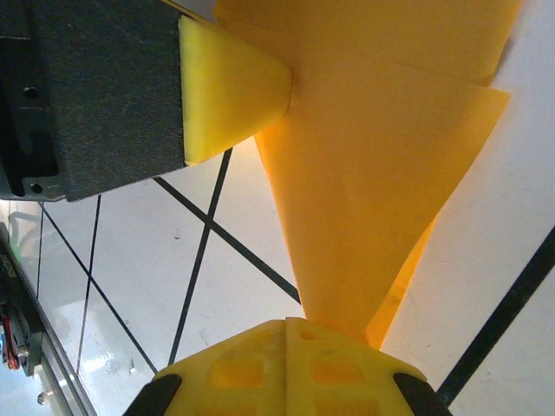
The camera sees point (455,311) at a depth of 8.3 centimeters.
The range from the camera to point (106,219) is 20.7 centimeters.
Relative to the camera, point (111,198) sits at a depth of 20.0 centimeters.
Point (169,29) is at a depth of 7.4 centimeters.
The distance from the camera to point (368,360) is 6.7 centimeters.
